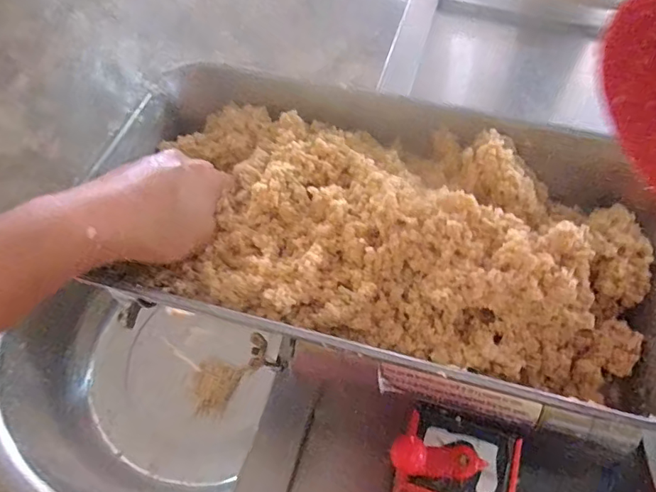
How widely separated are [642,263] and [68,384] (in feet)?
2.795

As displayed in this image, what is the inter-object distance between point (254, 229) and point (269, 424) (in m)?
0.260

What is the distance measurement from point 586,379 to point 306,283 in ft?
0.604

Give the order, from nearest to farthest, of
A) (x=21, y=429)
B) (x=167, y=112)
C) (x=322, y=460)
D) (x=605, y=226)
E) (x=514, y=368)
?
(x=514, y=368)
(x=605, y=226)
(x=167, y=112)
(x=322, y=460)
(x=21, y=429)

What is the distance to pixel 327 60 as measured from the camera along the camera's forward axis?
80.52 inches

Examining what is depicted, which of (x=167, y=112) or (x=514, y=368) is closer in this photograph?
(x=514, y=368)

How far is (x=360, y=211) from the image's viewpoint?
321 mm

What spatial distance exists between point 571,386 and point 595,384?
0.014 m

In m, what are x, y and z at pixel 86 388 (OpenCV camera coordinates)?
(-0.407, 0.243, 0.856)

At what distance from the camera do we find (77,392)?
0.838 meters

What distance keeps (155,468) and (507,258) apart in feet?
2.484

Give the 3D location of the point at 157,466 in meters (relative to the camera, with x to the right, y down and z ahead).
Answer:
(-0.281, 0.365, 0.823)

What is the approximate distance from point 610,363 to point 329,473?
31.9 cm

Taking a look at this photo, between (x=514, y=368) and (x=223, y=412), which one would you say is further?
(x=223, y=412)

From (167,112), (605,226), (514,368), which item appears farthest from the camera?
(167,112)

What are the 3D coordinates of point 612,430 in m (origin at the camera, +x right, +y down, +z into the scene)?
(0.195, 0.127, 0.318)

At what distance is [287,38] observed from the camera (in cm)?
211.2

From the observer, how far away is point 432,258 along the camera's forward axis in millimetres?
298

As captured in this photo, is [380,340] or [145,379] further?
[145,379]

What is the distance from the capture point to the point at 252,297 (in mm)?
307

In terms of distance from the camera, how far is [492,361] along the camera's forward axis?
272 mm

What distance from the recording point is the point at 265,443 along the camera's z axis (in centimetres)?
49.5

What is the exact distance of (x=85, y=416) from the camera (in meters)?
0.822
